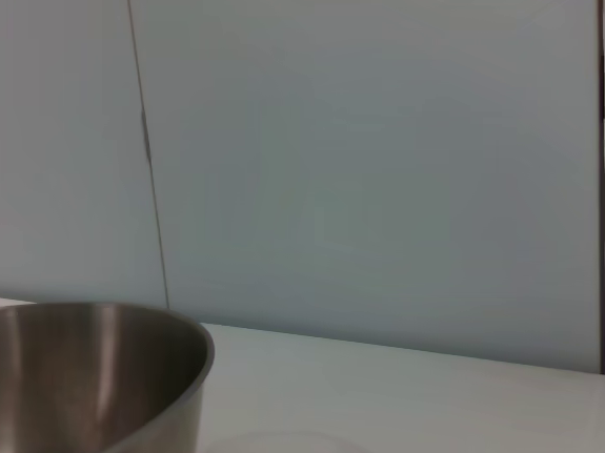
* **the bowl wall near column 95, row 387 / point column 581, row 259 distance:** 32 cm
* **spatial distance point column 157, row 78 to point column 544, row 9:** 34 cm
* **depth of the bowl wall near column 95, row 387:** 33 cm
